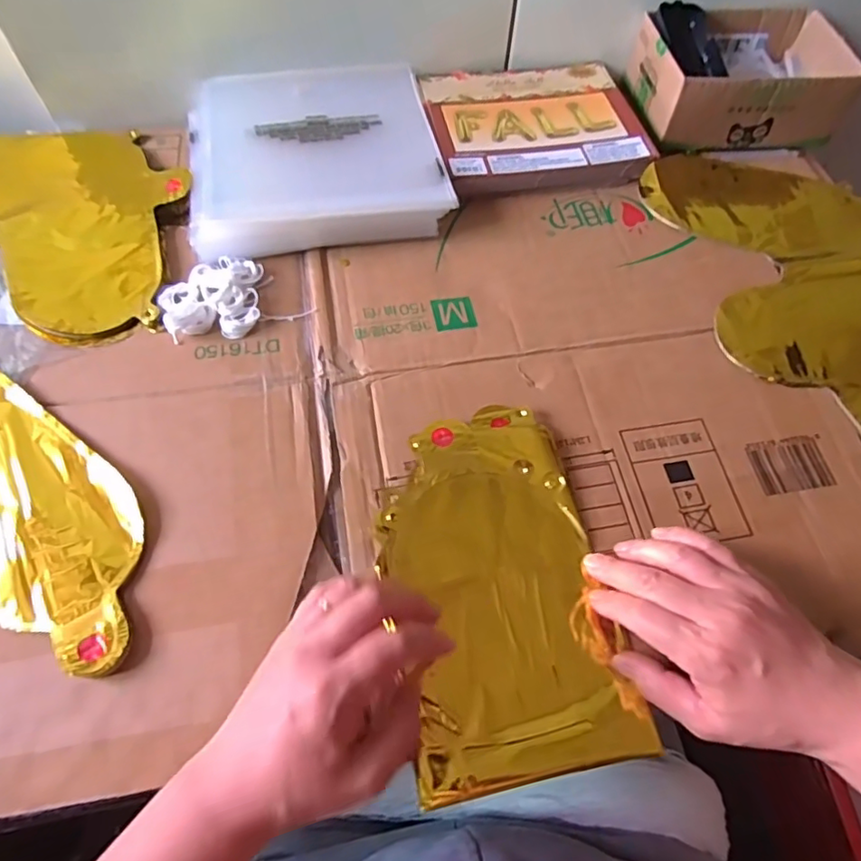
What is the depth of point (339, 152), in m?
0.519
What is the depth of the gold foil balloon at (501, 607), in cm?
36.7
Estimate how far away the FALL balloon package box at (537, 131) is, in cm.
58.2
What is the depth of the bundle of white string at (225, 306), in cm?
45.9
